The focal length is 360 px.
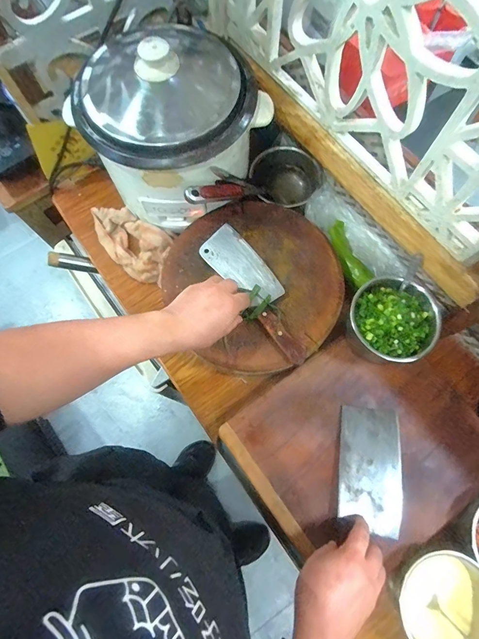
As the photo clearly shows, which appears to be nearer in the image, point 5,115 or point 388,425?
point 388,425

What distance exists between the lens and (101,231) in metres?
0.713

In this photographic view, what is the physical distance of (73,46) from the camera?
0.561 metres

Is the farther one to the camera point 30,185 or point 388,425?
point 30,185

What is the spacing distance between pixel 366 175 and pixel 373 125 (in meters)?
0.076

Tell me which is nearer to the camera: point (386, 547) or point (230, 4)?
point (386, 547)

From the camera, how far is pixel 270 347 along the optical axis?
56.5cm

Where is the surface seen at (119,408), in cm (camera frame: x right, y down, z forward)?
(-45.6, 33.6, 135.1)

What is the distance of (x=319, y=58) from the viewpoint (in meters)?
0.510

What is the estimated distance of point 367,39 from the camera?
42.6cm

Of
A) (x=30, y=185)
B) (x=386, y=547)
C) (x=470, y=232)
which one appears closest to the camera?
(x=470, y=232)

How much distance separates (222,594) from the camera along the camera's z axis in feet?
1.027

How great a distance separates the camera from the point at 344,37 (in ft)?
1.486

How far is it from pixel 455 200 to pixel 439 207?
0.084 feet

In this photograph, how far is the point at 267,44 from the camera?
0.568 m

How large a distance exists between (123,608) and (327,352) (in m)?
0.462

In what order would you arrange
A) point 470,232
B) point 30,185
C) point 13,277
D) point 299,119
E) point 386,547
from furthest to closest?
point 13,277 → point 30,185 → point 299,119 → point 386,547 → point 470,232

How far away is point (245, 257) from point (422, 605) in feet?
1.853

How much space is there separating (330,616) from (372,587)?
0.068 metres

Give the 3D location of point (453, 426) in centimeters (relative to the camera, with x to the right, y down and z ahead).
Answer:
(33.6, 16.9, 56.1)

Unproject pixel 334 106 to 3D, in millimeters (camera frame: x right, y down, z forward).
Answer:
(142, -316, 531)

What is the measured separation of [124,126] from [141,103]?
43 mm

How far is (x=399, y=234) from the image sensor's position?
55.0cm
